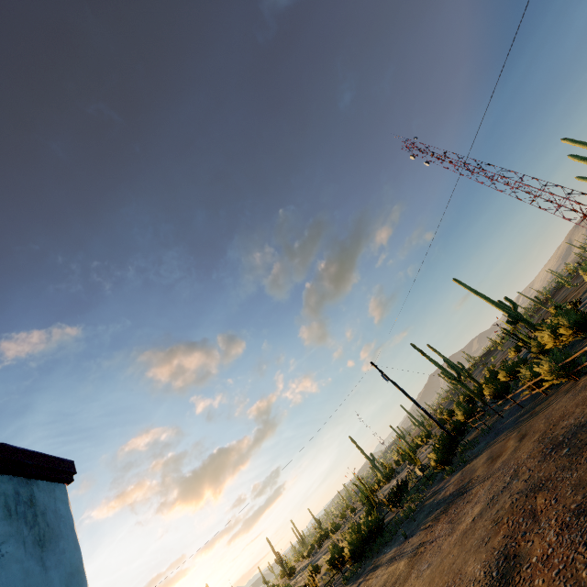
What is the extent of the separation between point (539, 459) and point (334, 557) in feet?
69.4

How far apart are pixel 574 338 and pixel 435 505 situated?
13188 mm

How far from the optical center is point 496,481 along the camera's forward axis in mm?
10320

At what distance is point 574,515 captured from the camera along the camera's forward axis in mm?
5211

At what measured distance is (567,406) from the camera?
10.9 meters

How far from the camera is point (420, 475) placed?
28.0m

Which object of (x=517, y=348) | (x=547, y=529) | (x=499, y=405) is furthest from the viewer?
(x=517, y=348)

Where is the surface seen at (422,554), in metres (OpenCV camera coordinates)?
(4.76, 9.65, 10.85)

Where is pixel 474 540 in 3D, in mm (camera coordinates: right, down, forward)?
(4824, 6583, 7816)

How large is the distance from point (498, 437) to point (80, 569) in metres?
18.9

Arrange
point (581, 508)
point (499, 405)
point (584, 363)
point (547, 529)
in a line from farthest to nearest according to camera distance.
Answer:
point (499, 405) > point (584, 363) > point (547, 529) > point (581, 508)

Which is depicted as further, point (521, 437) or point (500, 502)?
point (521, 437)

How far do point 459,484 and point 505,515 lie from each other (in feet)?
27.0

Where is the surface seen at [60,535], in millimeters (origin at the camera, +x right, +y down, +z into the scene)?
(-2328, 2411, 2928)

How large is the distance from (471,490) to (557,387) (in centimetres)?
700

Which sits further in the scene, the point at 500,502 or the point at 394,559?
the point at 394,559

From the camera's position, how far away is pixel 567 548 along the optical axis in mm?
4738

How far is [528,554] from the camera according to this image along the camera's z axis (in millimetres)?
5512

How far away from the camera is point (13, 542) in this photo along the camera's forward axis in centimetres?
247

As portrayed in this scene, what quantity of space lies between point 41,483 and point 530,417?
18196 mm

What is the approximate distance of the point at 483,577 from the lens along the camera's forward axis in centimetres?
607

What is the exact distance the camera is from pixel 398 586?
10281 millimetres

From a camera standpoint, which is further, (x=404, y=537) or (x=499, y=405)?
(x=499, y=405)
